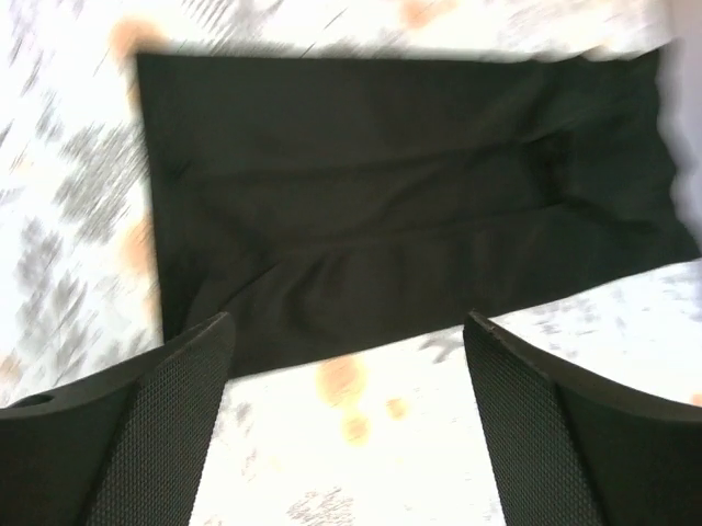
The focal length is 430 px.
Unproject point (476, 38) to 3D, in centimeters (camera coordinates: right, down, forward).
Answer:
(11.5, -21.1, 39.4)

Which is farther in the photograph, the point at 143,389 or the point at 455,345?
the point at 455,345

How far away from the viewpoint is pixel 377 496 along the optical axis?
333 mm

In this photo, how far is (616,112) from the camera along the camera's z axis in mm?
447

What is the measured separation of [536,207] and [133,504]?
15.76 inches

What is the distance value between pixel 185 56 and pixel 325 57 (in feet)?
0.342

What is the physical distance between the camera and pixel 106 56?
0.281 metres

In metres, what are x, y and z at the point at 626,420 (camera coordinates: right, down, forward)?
(0.040, 0.022, 0.062)

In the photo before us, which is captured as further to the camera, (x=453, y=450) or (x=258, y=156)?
(x=453, y=450)

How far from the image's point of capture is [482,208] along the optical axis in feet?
1.251

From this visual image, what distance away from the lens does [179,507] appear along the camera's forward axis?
0.105 m

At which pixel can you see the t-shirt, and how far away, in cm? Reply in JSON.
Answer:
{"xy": [395, 197], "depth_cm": 35.0}

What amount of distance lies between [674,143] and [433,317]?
377mm

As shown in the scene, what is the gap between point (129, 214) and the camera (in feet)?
0.923

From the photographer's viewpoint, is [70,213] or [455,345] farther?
[455,345]

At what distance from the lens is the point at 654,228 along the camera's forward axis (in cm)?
46.1

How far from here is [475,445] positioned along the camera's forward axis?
0.368 meters

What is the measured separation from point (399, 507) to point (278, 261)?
21.7cm
